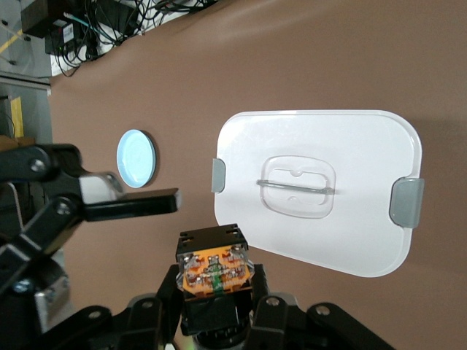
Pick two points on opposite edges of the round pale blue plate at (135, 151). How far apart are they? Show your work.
Physical size ~ 18.5 cm
Edges: (136, 130), (136, 187)
Size in pixels = 187 - 130 = 57 px
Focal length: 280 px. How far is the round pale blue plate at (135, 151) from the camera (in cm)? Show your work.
Distance from the camera = focal length * physical size / size in pixels = 280 * 18.5 / 57 = 90.9 cm
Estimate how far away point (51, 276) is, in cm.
22.6
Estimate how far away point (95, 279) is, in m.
1.127
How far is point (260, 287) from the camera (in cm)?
13.0
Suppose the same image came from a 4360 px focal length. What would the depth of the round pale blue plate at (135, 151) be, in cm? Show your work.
Distance from the camera = focal length * physical size / size in pixels = 4360 * 18.5 / 57 = 1415.1 cm
